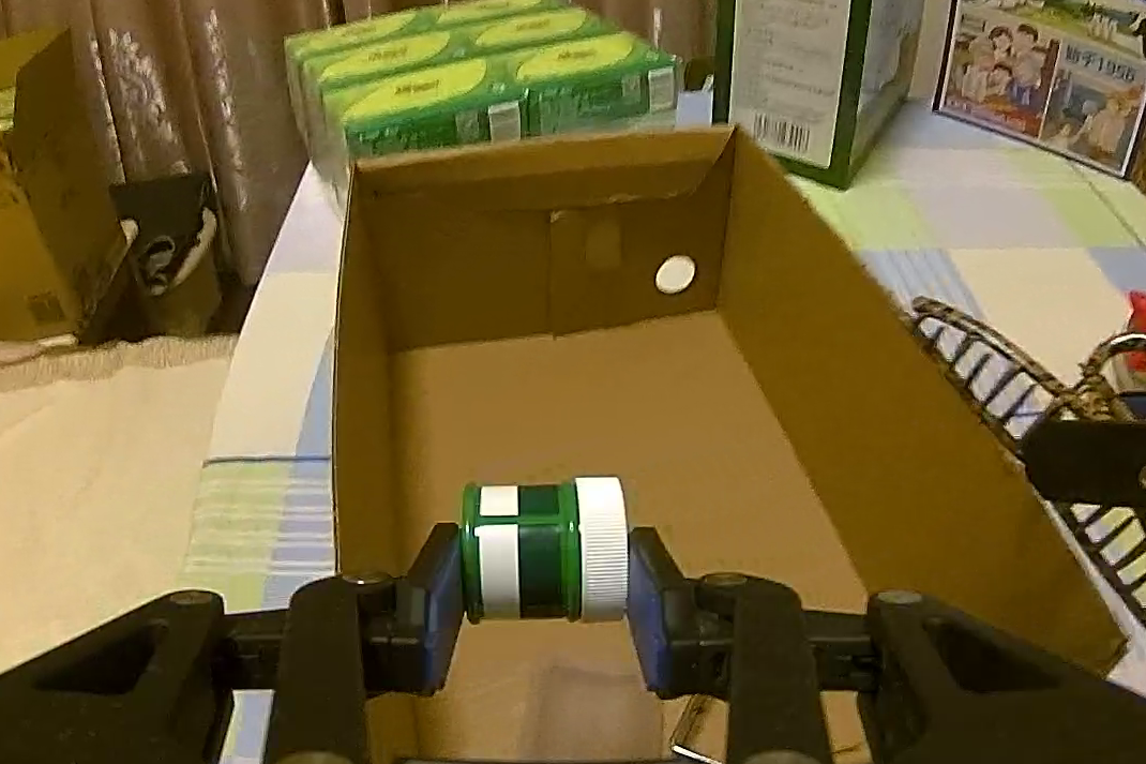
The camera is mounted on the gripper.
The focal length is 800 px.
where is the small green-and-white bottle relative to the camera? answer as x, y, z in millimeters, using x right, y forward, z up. (-1, 134, -35)
